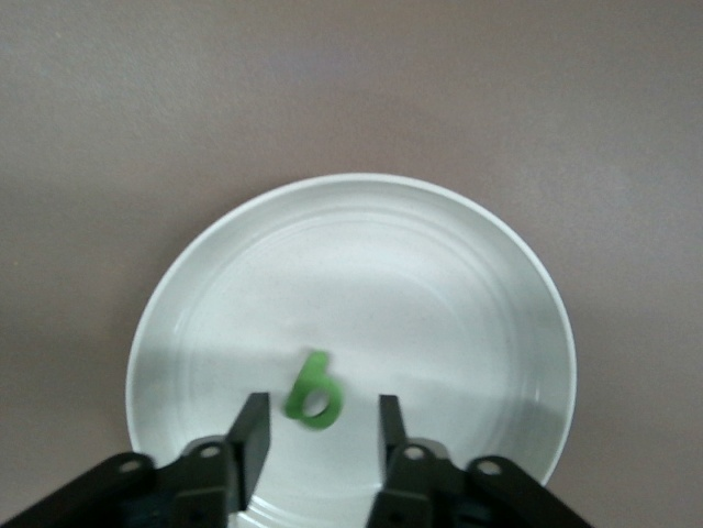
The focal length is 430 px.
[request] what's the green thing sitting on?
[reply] A white plate.
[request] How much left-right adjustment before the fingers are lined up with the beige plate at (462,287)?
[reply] Right: 6.2 cm
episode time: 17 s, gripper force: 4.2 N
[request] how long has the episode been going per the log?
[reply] The episode time is 17 s.
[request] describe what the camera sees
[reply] A green number-shaped piece, like a 6, lies on a round white plate on a plain grayish-brown surface, with two black gripper fingers reaching in from the bottom.
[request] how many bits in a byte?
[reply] 8 bits
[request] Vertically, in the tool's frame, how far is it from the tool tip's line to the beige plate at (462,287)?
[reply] Up: 4.5 cm
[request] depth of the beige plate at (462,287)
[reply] About 20.1 cm
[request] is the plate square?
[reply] No, it's round.
